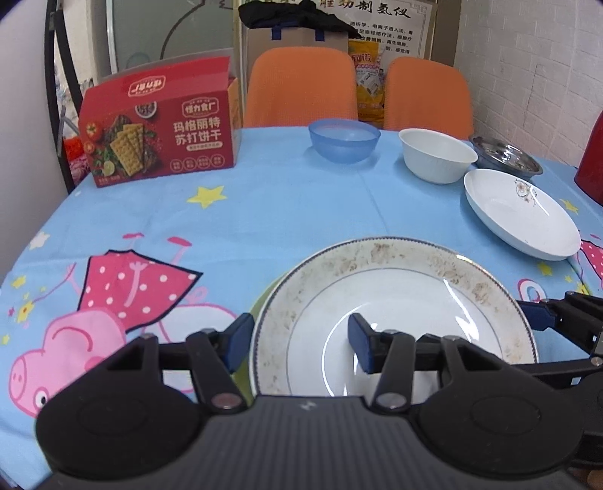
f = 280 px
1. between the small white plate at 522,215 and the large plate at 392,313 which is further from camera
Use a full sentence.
Of the small white plate at 522,215 and the large plate at 392,313, the camera is farther from the small white plate.
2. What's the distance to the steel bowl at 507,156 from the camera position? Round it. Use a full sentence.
The steel bowl at 507,156 has a depth from the camera of 39 centimeters.
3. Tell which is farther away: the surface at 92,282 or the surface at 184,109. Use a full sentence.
Seen from the camera, of the surface at 92,282 and the surface at 184,109 the further one is the surface at 184,109.
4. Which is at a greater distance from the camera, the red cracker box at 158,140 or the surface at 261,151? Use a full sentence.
Out of the red cracker box at 158,140 and the surface at 261,151, the one further from the camera is the surface at 261,151.
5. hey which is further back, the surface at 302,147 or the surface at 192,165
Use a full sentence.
Between the surface at 302,147 and the surface at 192,165, the more distant from the lens is the surface at 302,147.
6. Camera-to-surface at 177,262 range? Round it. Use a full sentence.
The surface at 177,262 is at a depth of 22 centimeters.
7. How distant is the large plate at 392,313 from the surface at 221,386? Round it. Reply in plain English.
Straight-line distance, the surface at 221,386 to the large plate at 392,313: 13 centimeters.
